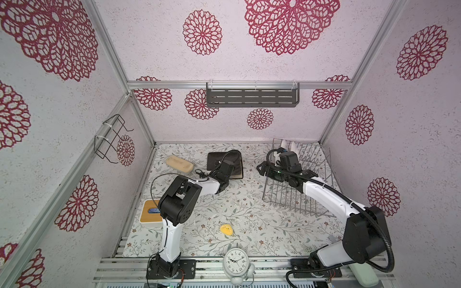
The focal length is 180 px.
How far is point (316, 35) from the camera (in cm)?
78.9
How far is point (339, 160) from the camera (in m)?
1.104
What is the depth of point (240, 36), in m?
0.785
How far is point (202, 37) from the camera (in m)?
0.786
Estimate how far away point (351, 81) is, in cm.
93.8
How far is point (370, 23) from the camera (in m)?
0.756
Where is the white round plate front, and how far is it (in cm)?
(284, 143), 100.8 cm
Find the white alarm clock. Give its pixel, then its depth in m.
(236, 265), 0.732 m
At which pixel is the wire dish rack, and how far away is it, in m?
(318, 159), 1.150 m
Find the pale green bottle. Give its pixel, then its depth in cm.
(365, 274), 71.8 cm
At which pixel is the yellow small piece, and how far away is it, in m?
(226, 229), 0.840 m
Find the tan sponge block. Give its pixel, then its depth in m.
(175, 162), 1.076 m
